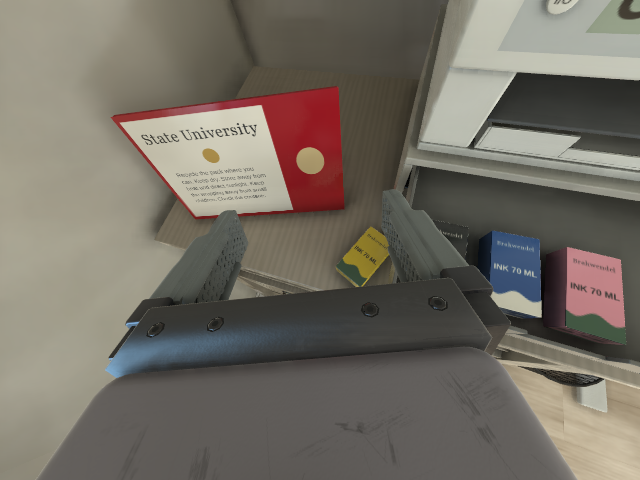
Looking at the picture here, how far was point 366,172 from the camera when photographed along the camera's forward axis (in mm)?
445

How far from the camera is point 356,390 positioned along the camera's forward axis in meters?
0.045

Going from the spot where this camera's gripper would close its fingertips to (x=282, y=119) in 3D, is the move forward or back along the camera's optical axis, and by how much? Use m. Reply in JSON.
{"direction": "forward", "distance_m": 0.140}

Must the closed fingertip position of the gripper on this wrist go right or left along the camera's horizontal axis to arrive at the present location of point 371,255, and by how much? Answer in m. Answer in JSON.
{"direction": "right", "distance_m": 0.087}

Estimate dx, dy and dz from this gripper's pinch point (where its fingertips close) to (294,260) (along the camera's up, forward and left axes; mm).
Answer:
(-51, 247, 39)

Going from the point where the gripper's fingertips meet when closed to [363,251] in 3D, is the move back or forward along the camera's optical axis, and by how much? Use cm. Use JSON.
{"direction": "forward", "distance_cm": 20.6}

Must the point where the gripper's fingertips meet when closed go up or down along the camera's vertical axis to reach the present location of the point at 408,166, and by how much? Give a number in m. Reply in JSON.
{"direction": "up", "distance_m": 0.083}

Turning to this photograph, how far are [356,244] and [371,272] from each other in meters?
0.051

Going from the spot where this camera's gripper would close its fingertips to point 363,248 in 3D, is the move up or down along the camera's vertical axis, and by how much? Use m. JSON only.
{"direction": "down", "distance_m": 0.028}

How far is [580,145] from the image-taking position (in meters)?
0.232

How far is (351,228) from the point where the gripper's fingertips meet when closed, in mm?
263

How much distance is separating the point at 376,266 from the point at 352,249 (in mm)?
46

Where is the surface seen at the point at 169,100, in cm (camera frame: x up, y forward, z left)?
(27.9, 45.0, 30.1)

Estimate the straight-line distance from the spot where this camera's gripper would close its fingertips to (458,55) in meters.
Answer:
0.180

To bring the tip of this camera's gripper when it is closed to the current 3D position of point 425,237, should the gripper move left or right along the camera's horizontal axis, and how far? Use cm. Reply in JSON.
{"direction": "right", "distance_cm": 5.2}

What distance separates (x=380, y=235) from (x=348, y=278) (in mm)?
87

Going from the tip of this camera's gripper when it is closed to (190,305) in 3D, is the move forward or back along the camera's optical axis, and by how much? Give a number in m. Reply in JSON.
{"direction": "back", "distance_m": 0.082}

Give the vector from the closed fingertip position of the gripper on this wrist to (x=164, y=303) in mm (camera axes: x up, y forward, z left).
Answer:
(-38, -68, 52)

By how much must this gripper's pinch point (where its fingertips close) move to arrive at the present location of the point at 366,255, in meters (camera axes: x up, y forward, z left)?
(-0.039, 0.203, -0.080)

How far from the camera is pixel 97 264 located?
0.399 metres
